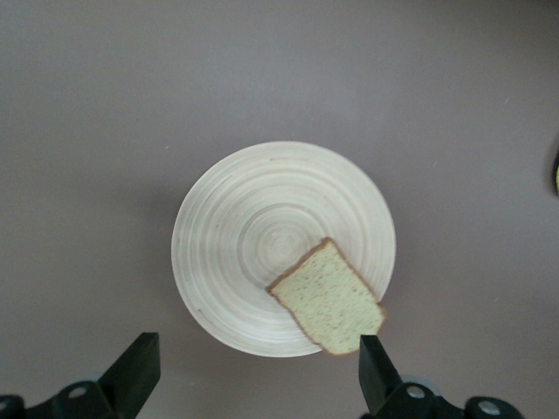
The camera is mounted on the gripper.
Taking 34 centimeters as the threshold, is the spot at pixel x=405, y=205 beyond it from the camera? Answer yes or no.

Yes.

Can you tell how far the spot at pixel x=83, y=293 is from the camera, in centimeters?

About 47.8 centimeters.

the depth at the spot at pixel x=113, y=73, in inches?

About 16.7 inches.

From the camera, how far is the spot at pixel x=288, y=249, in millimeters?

About 480 millimeters.

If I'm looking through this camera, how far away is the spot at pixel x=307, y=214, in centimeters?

About 46.8 centimeters.

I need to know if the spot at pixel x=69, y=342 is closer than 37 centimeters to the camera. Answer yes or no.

No.

